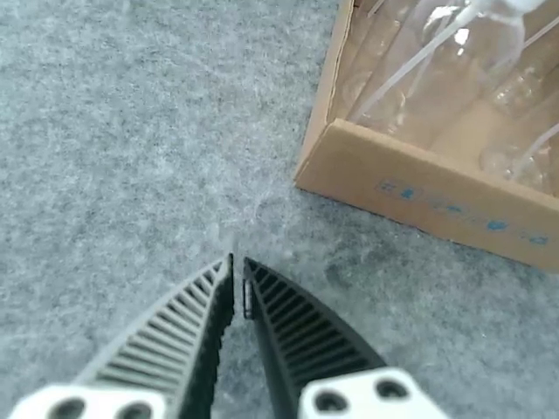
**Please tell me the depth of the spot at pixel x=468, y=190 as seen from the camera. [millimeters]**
144 millimeters, roughly.

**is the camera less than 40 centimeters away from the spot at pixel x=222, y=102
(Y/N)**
Y.

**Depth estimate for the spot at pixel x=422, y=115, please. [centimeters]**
Close to 22 centimeters.

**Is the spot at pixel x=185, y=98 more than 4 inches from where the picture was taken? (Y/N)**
Y.

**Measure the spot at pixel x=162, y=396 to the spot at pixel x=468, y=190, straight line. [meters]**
Just about 0.12 meters.

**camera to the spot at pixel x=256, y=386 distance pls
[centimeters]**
Maybe 15 centimeters.

